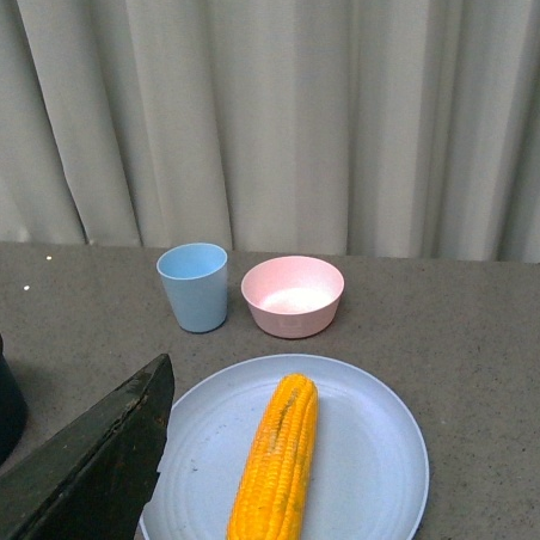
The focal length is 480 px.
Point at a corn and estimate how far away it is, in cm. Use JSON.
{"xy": [268, 509], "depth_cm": 31.3}
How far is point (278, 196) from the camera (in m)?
0.672
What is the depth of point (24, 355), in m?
0.530
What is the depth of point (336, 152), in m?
0.643
